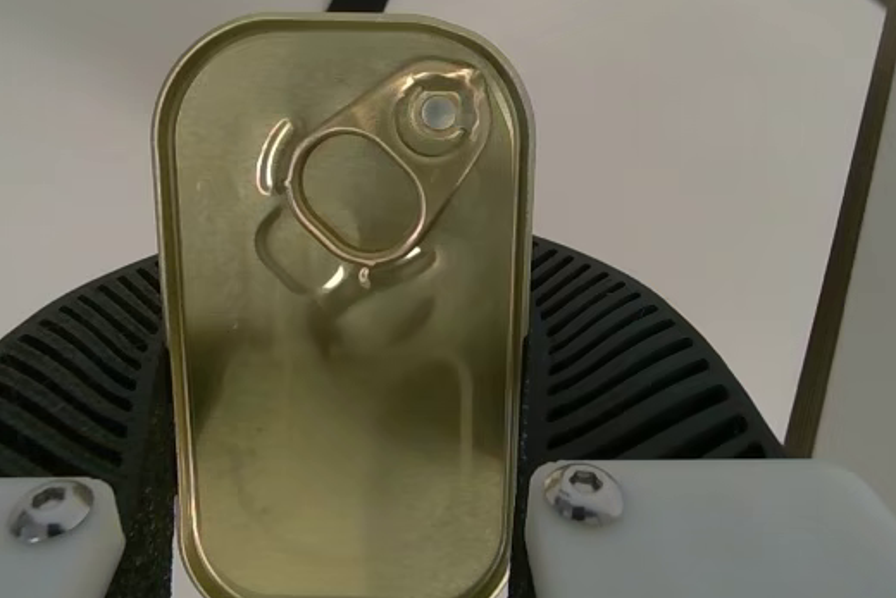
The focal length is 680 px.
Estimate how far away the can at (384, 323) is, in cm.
9.3
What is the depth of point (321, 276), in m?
0.09
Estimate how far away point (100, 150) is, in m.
0.28
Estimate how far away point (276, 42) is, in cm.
8.8
